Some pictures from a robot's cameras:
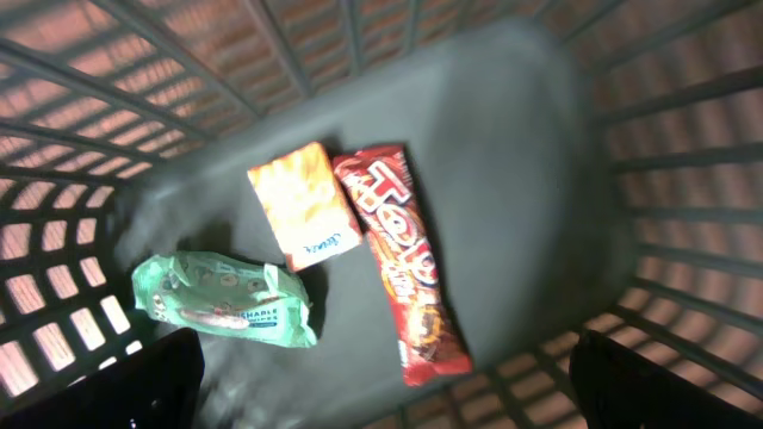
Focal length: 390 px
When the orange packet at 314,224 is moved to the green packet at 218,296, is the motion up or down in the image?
Down
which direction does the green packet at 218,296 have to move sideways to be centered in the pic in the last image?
Right
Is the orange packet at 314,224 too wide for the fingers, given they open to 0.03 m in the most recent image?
Yes
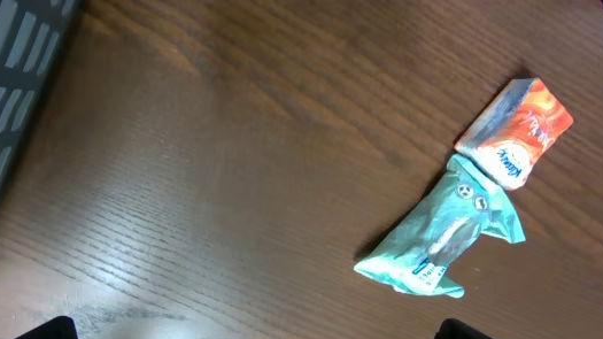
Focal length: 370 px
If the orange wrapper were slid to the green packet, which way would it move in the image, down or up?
Down
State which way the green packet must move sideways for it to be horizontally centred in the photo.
Left
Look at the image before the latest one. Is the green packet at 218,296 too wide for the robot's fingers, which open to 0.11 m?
No
